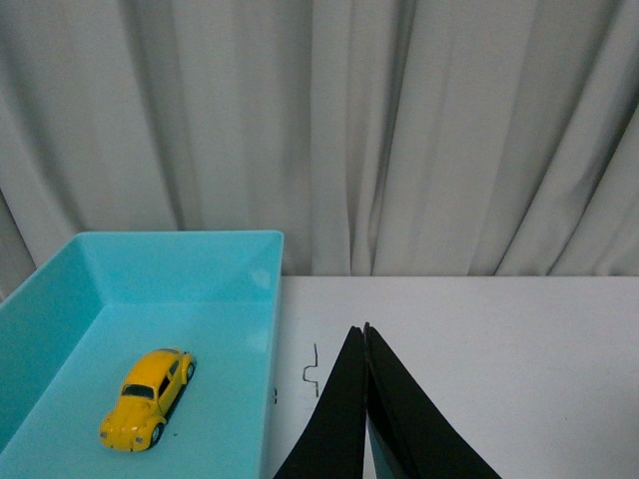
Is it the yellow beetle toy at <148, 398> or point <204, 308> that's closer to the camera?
Depth-wise, of the yellow beetle toy at <148, 398> and point <204, 308>, the nearer is the yellow beetle toy at <148, 398>.
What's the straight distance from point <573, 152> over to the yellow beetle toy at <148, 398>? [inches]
A string stretched from point <573, 152> to the yellow beetle toy at <148, 398> would measure 20.0 in.
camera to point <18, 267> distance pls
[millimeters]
Point <18, 267> is at a depth of 528 mm.
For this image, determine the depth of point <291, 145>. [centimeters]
The distance from the camera to point <291, 145> is 46.4 cm.
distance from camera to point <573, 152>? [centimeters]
The range from the camera to point <573, 152> is 45.0 cm.
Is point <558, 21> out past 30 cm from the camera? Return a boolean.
true
